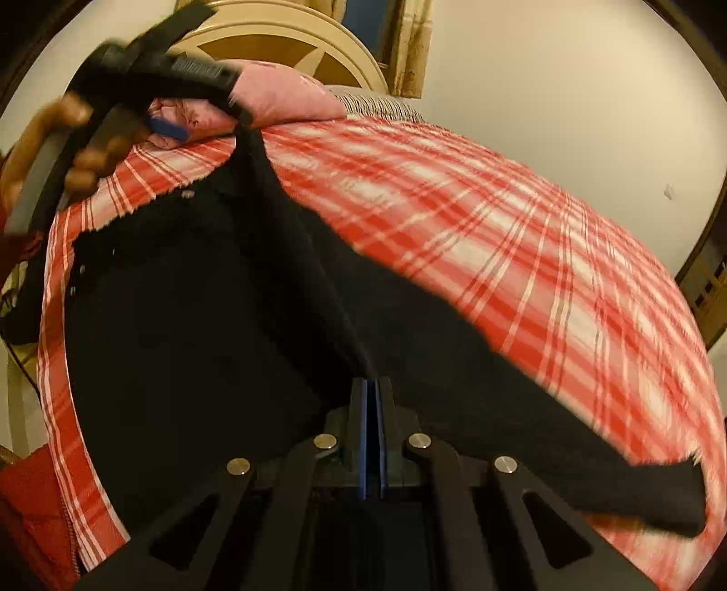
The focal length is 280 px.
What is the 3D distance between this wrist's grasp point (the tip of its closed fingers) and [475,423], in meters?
0.088

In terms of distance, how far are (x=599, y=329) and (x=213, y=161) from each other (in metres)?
0.665

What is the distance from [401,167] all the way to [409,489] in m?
0.545

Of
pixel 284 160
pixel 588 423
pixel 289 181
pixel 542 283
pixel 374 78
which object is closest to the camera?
pixel 588 423

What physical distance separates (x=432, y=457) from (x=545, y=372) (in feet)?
0.645

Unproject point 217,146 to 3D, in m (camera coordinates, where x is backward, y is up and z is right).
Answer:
(-0.472, 0.365, -0.326)

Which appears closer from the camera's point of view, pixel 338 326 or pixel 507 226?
pixel 338 326

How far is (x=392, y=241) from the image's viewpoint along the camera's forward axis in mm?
303

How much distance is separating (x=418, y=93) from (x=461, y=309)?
1801 mm

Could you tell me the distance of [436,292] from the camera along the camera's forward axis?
0.261 meters

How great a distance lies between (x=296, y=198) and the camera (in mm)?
335

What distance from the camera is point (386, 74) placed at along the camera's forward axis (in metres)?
1.255

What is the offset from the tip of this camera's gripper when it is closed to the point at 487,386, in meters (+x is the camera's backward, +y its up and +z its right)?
(-0.057, -0.018, 0.087)

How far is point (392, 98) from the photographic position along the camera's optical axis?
1006 millimetres

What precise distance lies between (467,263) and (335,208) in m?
0.173

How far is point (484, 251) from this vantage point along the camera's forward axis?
13.16 inches

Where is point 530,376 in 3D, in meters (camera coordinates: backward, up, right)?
(-0.203, -0.054, 0.139)

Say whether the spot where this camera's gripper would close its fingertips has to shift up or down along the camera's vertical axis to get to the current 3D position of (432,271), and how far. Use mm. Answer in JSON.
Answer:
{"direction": "up", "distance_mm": 79}

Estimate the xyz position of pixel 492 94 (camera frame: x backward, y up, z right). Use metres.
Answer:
(-1.239, 1.388, 0.806)

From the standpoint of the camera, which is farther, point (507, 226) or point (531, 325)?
point (507, 226)

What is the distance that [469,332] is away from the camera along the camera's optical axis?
0.216 metres

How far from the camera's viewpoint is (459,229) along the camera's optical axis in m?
0.360

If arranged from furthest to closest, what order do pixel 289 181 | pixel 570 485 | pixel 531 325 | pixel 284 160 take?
1. pixel 284 160
2. pixel 289 181
3. pixel 531 325
4. pixel 570 485

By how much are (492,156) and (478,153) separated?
9.1 cm

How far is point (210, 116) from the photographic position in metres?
0.419

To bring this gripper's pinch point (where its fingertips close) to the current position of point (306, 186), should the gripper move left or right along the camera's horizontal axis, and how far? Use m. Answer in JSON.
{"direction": "left", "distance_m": 0.086}

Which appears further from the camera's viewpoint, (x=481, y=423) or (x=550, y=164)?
(x=550, y=164)
